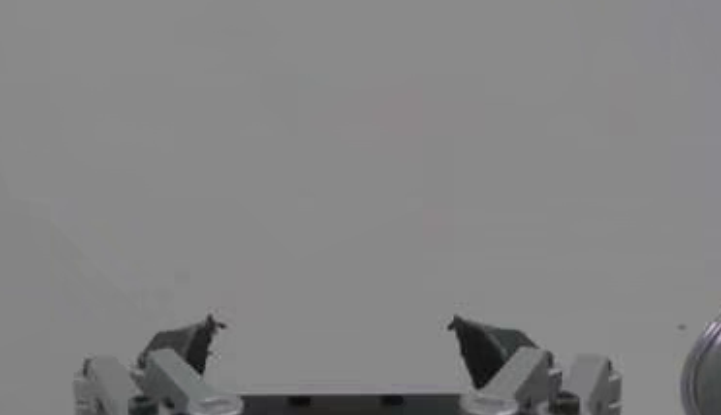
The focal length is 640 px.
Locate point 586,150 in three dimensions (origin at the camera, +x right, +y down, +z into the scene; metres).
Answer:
(0.216, -0.056, 0.634)

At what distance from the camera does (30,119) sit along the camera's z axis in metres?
0.60

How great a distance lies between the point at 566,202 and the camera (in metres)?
0.64

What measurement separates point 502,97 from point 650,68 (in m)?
0.14

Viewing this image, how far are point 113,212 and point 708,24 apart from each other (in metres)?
0.60

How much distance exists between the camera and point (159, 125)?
60.9 cm

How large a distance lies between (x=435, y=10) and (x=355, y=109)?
122mm

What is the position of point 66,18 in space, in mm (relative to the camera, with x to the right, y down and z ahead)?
(-288, -185, 594)

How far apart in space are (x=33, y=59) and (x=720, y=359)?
0.61 meters

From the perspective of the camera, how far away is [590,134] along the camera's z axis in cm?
63.3

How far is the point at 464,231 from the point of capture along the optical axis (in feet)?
2.08

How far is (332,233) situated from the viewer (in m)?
0.63

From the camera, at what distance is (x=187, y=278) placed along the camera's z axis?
2.035 feet

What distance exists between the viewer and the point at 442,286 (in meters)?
0.64

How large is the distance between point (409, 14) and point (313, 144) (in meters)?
0.16

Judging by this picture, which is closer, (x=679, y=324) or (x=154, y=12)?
(x=154, y=12)

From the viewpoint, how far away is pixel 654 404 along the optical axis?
0.65 metres

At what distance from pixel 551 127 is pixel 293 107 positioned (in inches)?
9.83

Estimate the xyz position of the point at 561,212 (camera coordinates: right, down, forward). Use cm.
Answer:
(19.2, 0.4, 63.7)
